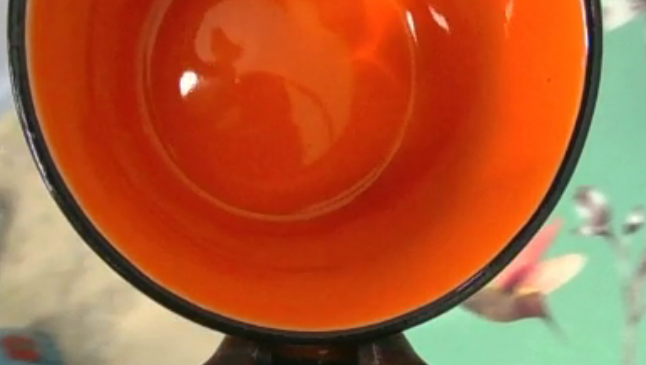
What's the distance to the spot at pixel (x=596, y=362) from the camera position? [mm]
291 mm.
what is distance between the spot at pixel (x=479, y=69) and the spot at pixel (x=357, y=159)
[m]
0.031 m.
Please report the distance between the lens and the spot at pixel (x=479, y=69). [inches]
5.1 in.
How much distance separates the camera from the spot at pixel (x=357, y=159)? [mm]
148 mm.
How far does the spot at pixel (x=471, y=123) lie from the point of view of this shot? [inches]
5.2 in.
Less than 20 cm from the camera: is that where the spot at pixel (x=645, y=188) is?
No.
